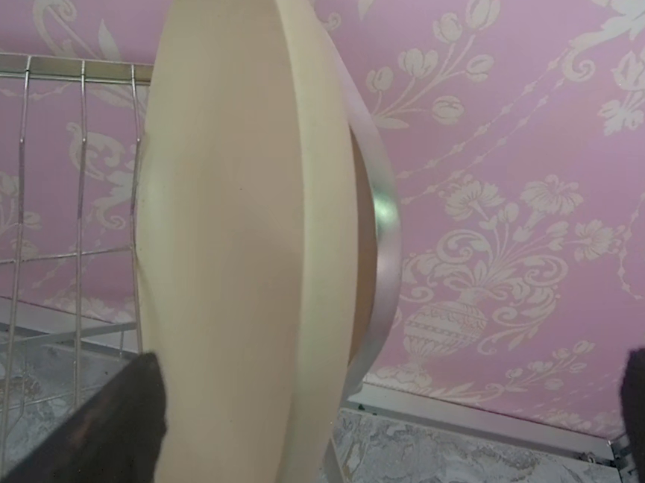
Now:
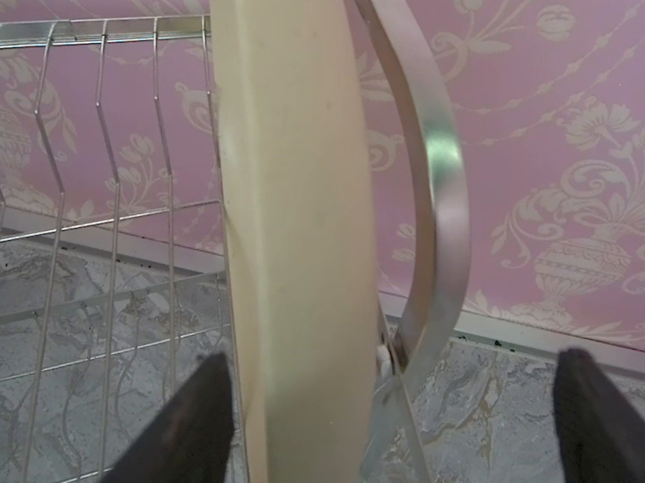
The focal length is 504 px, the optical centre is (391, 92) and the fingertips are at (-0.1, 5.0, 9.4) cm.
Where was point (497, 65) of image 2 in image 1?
[396, 140]
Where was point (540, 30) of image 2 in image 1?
[435, 115]
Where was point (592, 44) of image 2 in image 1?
[474, 131]
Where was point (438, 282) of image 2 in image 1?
[370, 323]
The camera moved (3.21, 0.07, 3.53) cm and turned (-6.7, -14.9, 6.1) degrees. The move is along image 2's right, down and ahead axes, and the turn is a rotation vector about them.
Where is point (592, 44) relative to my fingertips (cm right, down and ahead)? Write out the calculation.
Same point in image 1: (474, 131)
Lens distortion: small
With the camera's turn undone = (474, 131) rotated by (6.7, 14.9, -6.1) degrees = (619, 55)
Shift in x = 619 - 592 = 27 px
Pixels from centre = 619 - 391 = 228 px
Depth = (focal length * move right - pixels from centre * move ahead) / shift = (504 * 3.21 - 228 * 3.53) / 27 = (1617.84 - 804.84) / 27 = 813 / 27 = 30.1 cm
Right of the camera ~ 12.0 cm
Down from the camera ~ -2.7 cm
Offset = (right, down, depth) - fingertips = (12.0, -2.7, 30.1) - (-0.1, 5.0, 9.4) = (12.1, -7.7, 20.7) cm
Would closing now pinch that exact spot? no
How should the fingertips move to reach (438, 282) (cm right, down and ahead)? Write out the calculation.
Same point in image 1: (370, 323)
Lens distortion: small
With the camera's turn undone = (370, 323) rotated by (6.7, 14.9, -6.1) degrees = (522, 254)
Shift in x = 522 - 438 = 84 px
Pixels from centre = 522 - 391 = 131 px
Depth = (focal length * move right - pixels from centre * move ahead) / shift = (504 * 3.21 - 131 * 3.53) / 84 = (1617.84 - 462.43) / 84 = 1155.41 / 84 = 13.8 cm
Right of the camera ~ 1.3 cm
Down from the camera ~ 4.9 cm
Offset = (right, down, depth) - fingertips = (1.3, 4.9, 13.8) - (-0.1, 5.0, 9.4) = (1.4, -0.1, 4.4) cm
Would closing now pinch that exact spot? no
